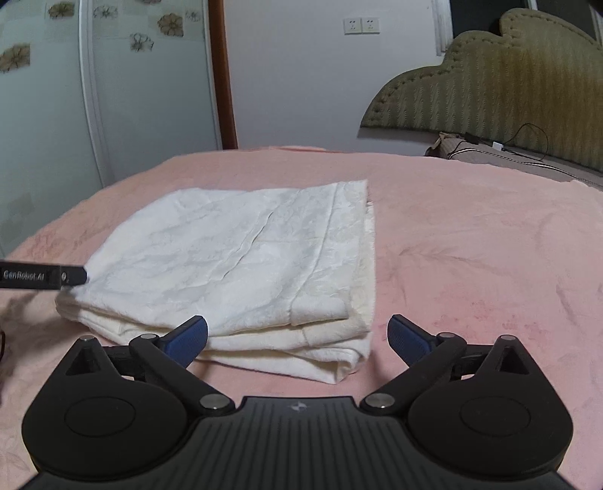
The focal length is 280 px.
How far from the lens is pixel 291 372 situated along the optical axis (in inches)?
5.64

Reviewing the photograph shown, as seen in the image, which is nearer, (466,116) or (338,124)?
(466,116)

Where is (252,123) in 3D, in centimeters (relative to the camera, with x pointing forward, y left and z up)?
(146.9, 27.2, 74.4)

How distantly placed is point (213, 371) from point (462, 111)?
137.7 centimetres

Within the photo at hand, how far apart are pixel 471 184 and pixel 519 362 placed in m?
0.426

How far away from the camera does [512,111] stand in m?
0.894

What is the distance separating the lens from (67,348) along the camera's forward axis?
15.4 cm

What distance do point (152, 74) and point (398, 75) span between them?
111.8 centimetres

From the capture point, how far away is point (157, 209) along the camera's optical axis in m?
0.295

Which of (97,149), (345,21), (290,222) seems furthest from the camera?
(345,21)

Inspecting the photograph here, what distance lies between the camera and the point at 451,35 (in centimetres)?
88.2

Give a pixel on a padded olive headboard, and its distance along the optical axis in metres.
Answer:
(501, 94), 0.880 metres

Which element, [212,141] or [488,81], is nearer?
[488,81]

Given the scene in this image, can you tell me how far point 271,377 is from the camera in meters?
0.144

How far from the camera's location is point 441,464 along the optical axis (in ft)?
0.118

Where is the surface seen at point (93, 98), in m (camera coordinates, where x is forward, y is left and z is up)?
(0.673, 0.727, 0.547)

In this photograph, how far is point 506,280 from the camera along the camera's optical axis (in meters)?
0.188

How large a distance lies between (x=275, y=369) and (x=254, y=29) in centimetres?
165.0
